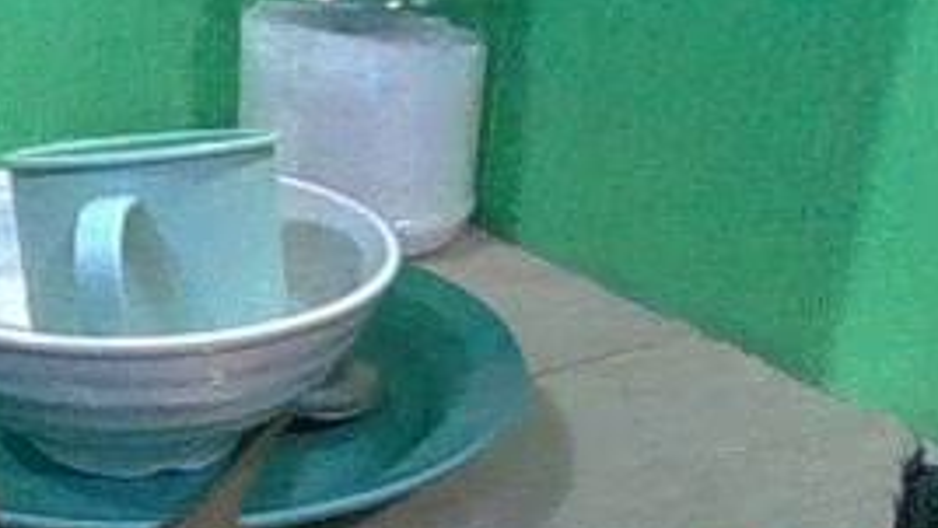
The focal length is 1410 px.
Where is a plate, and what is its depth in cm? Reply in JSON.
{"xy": [460, 389], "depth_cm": 43.5}
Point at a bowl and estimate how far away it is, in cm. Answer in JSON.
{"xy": [117, 407], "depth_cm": 36.7}
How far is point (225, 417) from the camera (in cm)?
38.0
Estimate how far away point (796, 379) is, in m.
0.527
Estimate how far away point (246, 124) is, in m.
0.624
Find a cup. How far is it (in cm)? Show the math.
Location: (148, 232)
Opposite edges: (19, 246), (277, 222)
Apparent size = sqrt((277 - 19)^2 + (246 - 222)^2) = 259 px
Real size ≈ 7.2 cm
Depth = focal length * real size / apparent size = 1410 * 7.2 / 259 = 39.2 cm
